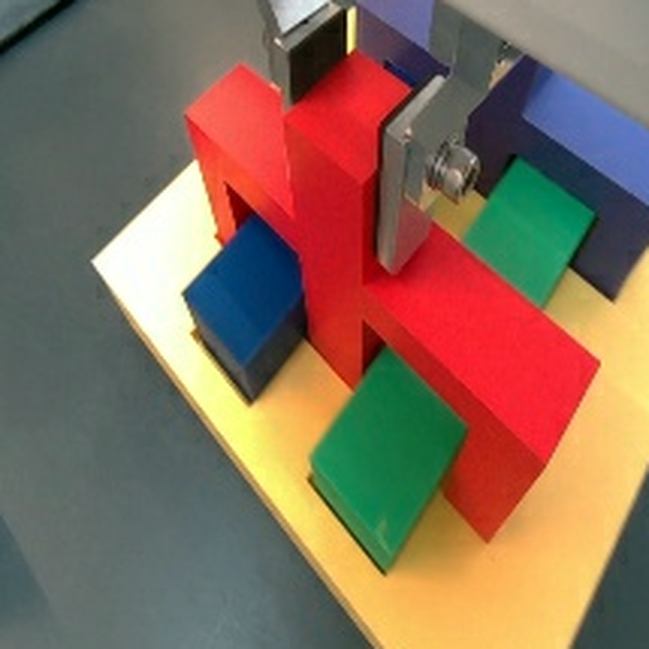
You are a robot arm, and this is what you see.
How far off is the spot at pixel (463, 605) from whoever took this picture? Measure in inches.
Around 6.7 in.
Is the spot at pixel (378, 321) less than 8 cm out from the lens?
No
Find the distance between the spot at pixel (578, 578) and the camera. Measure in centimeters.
Approximately 17.1 cm.
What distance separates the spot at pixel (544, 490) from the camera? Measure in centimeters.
About 18.3 cm.
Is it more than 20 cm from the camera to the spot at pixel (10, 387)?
Yes
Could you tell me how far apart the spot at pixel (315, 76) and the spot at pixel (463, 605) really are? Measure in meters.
They're about 0.144 m apart.
